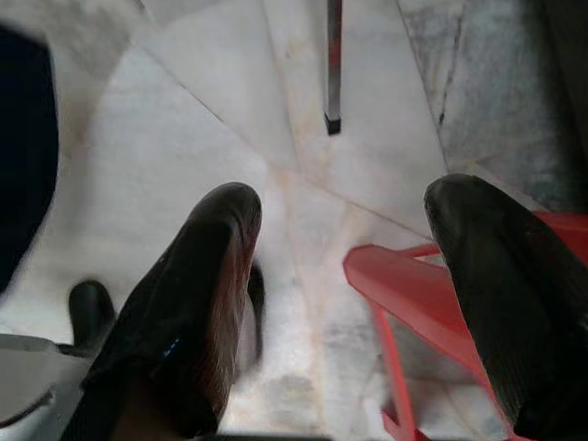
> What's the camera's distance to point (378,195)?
0.650 meters
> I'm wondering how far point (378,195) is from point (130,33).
0.508 meters
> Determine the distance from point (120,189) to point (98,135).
0.100 meters
